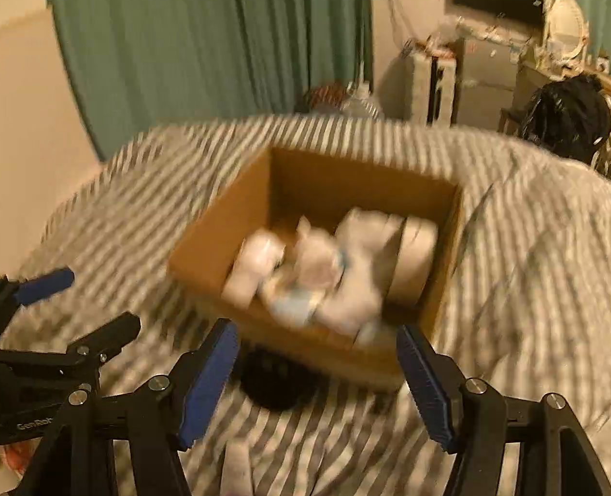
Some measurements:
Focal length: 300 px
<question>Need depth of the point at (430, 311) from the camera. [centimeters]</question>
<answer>20.2</answer>
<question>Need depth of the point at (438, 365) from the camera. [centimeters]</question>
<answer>8.4</answer>
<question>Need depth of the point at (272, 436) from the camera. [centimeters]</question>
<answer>21.6</answer>
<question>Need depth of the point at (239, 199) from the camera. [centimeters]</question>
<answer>30.1</answer>
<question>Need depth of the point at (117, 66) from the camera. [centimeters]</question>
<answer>74.8</answer>
